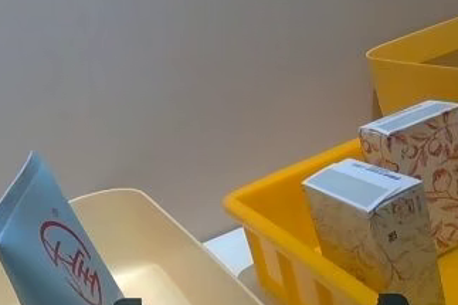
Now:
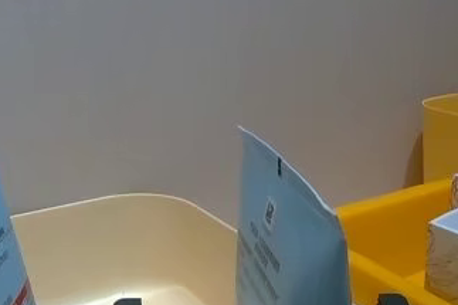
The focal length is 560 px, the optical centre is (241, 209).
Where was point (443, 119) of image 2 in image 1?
[383, 67]
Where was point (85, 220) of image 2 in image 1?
hidden
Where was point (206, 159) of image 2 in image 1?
[161, 149]
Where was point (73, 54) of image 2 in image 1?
[16, 86]
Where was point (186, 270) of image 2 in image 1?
[154, 250]
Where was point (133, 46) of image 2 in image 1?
[68, 66]
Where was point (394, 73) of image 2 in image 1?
[336, 30]
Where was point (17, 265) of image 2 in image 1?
out of view
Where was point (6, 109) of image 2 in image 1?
out of view
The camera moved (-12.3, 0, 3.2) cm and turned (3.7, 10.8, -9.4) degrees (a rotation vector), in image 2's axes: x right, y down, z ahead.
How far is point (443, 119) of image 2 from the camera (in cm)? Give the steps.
In image 1: (383, 67)
Lens distortion: small
With the camera's turn undone = (383, 67) rotated by (-3.7, -10.8, 9.4) degrees = (291, 124)
Parallax in x = 291 - 443 = -152 px
Pixels from centre = 291 - 241 = 50 px
Depth = (focal length × move right - pixels from centre × move ahead) / parallax = (560 × (-12.3) - 50 × 3.2) / (-152) = (-6888 - 160) / (-152) = -7048 / (-152) = 46.4 cm
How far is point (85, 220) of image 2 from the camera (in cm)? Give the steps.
In image 1: hidden, so can't triangulate
Depth ≈ 39.0 cm
